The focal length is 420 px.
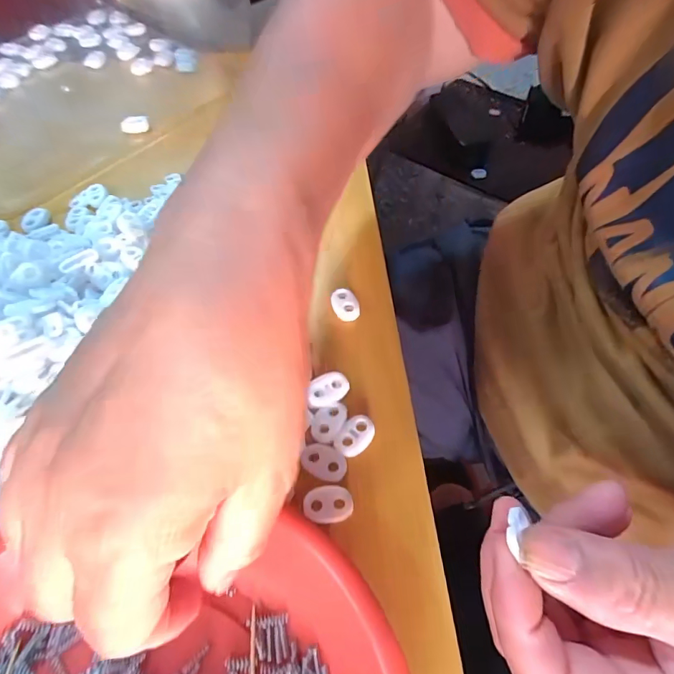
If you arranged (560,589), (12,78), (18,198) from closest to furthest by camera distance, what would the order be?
(560,589), (18,198), (12,78)

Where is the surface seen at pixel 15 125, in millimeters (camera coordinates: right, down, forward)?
(-268, -176, 353)

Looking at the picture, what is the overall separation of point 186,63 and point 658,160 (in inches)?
16.01

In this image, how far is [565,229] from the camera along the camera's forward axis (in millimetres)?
249

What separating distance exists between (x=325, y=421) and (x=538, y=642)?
11.9cm

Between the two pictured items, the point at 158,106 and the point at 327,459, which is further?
the point at 158,106

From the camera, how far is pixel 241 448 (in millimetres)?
108

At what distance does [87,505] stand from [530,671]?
127 millimetres

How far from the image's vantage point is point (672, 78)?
16.8 cm

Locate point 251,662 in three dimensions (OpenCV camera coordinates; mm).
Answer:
(-33, 124, 162)

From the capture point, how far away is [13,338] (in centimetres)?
20.7

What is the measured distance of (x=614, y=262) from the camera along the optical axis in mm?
194

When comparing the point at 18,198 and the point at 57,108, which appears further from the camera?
the point at 57,108

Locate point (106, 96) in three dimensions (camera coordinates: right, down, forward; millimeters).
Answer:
(-212, -222, 390)

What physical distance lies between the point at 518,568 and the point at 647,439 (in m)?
0.118

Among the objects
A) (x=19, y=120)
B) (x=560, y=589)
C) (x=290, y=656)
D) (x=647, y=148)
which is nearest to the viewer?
(x=560, y=589)

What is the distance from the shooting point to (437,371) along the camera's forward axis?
31.8 centimetres

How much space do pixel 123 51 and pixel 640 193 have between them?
1.578 feet

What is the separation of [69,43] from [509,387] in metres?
0.542

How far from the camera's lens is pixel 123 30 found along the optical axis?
1.470ft

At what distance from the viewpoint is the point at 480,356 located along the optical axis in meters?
0.297

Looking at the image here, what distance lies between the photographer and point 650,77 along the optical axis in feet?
0.579
